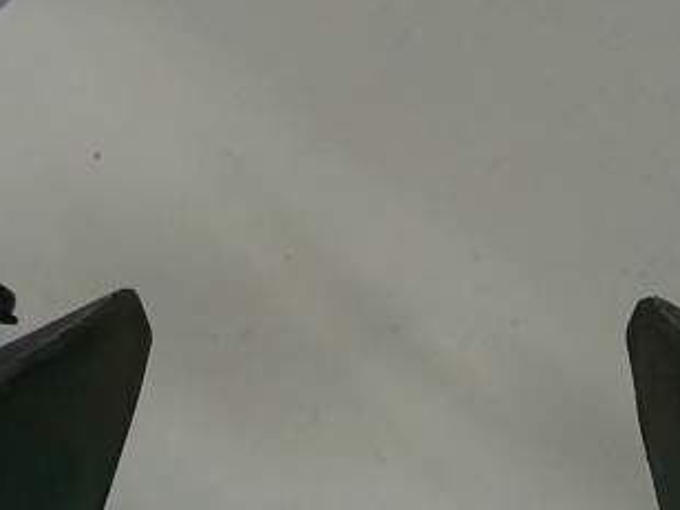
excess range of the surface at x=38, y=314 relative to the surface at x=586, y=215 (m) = 0.127
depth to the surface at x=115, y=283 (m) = 0.502
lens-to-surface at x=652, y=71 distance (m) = 0.413
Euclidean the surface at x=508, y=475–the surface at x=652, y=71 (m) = 0.211
